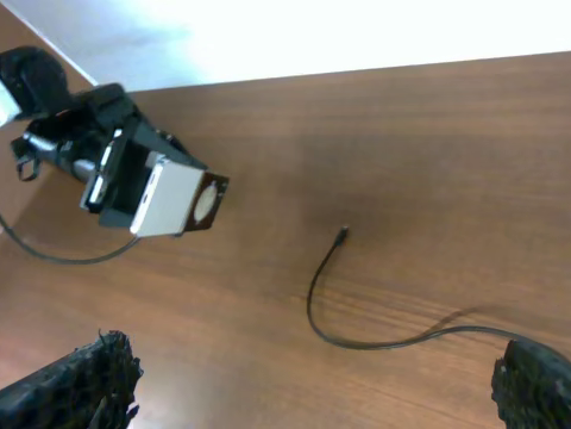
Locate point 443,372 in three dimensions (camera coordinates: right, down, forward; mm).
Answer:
(156, 156, 368)

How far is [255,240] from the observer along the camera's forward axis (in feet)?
1.867

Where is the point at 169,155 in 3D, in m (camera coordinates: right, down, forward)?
(-0.120, -0.062, 0.416)

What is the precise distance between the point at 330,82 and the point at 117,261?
19.01 inches

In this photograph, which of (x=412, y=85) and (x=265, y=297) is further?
(x=412, y=85)

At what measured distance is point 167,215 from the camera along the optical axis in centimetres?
37.6

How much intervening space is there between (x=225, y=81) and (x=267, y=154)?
275mm

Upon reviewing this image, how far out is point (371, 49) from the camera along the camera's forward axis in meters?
0.620

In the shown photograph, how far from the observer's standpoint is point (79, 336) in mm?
631

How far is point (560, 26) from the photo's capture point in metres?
0.469

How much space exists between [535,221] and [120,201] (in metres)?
0.458

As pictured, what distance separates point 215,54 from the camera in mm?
774

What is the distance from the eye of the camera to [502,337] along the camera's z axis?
35.9 cm

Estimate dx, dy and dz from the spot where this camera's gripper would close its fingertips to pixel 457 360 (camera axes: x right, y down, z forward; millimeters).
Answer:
(162, 110, 273)

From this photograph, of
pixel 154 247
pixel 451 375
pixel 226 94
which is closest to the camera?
pixel 451 375

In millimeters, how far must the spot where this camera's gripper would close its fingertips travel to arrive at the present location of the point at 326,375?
357

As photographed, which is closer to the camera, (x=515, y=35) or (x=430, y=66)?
(x=515, y=35)

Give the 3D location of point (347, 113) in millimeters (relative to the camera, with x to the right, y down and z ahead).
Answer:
(103, -164, 622)

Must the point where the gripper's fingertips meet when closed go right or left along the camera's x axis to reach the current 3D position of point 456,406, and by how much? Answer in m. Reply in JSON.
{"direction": "right", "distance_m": 0.152}

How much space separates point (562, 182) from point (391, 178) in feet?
0.658

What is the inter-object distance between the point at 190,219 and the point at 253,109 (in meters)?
0.381

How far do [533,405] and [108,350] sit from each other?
92mm

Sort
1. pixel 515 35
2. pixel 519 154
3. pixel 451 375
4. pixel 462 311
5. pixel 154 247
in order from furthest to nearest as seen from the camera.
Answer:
1. pixel 154 247
2. pixel 515 35
3. pixel 519 154
4. pixel 462 311
5. pixel 451 375

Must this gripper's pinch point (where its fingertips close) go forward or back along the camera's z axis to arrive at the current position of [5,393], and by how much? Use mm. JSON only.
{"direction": "back", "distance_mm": 27}

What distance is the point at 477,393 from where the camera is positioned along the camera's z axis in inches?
13.59

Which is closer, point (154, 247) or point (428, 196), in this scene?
point (428, 196)

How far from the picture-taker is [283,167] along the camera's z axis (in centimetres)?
62.5
